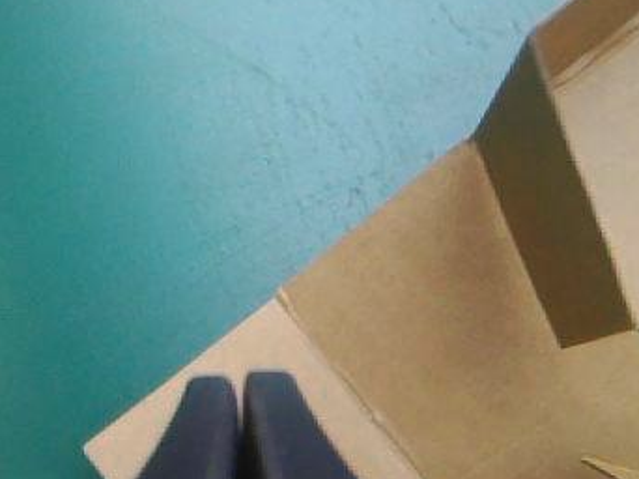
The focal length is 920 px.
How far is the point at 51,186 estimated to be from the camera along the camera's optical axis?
44.6cm

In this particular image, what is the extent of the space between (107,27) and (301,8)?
0.103m

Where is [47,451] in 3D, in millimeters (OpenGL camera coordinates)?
(-120, -94, -404)

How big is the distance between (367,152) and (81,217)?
0.466 feet

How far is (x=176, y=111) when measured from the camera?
18.02 inches

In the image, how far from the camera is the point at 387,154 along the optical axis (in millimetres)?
447

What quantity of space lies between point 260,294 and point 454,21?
0.171 m

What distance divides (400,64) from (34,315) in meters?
0.216

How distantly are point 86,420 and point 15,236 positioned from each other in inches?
3.82

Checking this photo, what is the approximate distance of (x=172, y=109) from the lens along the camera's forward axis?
45.8cm

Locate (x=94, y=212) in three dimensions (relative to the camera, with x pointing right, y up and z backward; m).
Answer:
(-0.109, 0.013, -0.440)

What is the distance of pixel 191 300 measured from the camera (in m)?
0.425

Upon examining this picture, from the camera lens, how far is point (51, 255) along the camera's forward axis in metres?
0.434

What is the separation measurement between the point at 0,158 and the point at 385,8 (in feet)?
0.688

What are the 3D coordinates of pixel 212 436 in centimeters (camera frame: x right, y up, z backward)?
(-1.1, -2.1, -9.8)

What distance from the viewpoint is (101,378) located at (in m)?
0.414

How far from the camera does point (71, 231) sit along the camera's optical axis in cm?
43.8

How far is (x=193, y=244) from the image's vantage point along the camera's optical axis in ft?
1.423
